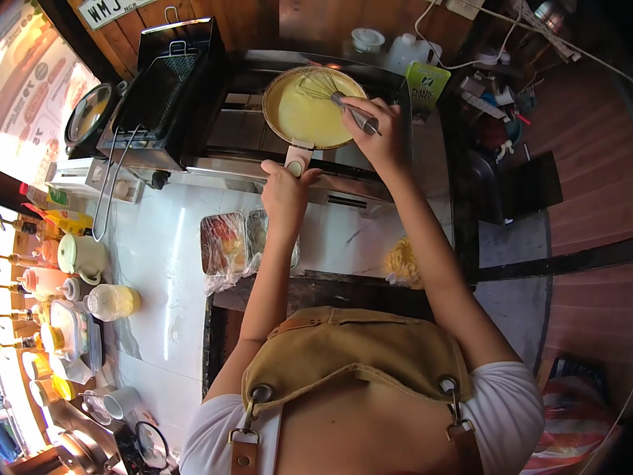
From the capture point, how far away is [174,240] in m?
0.554

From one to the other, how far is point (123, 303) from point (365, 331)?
1.734ft

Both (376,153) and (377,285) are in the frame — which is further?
(377,285)

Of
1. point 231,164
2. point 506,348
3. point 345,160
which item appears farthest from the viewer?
point 345,160

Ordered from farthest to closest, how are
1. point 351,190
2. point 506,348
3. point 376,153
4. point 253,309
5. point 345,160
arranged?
point 345,160 > point 351,190 > point 253,309 > point 376,153 > point 506,348

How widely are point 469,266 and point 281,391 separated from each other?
58.4 cm

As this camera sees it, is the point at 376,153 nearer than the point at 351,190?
Yes

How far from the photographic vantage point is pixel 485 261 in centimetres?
107.4

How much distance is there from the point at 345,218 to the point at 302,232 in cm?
10.6

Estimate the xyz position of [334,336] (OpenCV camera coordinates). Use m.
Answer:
(0.019, 0.104, 0.243)

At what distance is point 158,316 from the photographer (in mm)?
507

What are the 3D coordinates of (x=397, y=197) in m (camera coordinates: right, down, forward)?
(0.120, -0.058, 0.342)

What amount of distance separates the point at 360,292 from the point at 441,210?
31.1cm

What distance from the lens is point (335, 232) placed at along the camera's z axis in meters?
0.563

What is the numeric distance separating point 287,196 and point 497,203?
126.5 centimetres

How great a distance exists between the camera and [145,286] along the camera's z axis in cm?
51.9

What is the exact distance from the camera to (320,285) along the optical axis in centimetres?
54.3

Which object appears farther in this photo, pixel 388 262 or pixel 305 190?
pixel 388 262

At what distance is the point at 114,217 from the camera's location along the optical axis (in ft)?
1.737

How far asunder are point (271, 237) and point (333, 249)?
0.761ft

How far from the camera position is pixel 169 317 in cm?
51.1

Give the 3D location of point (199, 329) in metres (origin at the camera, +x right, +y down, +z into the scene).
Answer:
(-0.280, 0.224, 0.511)

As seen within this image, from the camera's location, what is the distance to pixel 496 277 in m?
1.082
